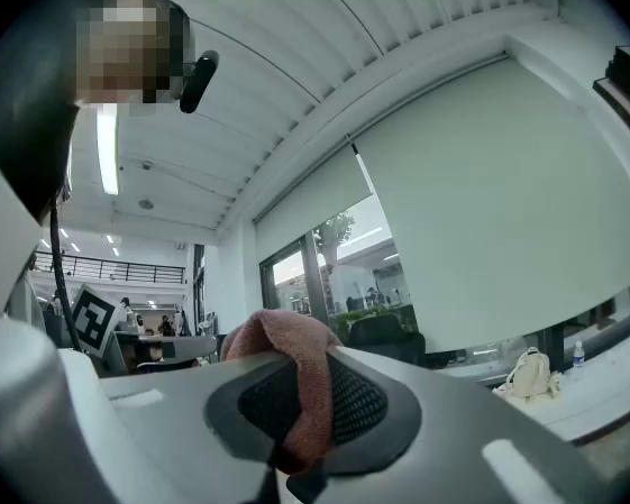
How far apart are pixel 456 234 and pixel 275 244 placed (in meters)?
1.805

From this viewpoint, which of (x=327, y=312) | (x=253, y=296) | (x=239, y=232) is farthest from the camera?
(x=239, y=232)

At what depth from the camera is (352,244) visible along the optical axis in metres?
1.367

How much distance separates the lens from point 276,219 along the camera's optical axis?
6.956ft

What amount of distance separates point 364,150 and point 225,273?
2.627m

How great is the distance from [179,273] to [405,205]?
338.42 inches

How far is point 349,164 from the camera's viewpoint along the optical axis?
1.427 m

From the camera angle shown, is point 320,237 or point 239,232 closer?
point 320,237

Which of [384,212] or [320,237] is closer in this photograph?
[384,212]

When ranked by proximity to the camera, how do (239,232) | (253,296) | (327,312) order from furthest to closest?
(239,232), (253,296), (327,312)

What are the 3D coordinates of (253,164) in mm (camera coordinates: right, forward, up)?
(-785, 1978, 1115)

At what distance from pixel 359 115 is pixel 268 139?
39.90 inches

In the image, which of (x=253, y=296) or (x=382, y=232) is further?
(x=253, y=296)

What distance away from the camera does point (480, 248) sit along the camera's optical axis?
0.698 metres

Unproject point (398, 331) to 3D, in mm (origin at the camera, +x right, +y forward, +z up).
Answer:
(481, 856, -460)

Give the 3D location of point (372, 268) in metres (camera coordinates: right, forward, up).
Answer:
(0.428, 1.218, -0.124)

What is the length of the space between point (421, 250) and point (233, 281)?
7.788 feet

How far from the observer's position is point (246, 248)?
229.1 centimetres

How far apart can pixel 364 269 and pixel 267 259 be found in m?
1.370

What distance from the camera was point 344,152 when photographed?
148.6 cm

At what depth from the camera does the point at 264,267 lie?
230.1 centimetres

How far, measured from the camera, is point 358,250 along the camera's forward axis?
1.315 m

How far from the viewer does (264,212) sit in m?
2.351
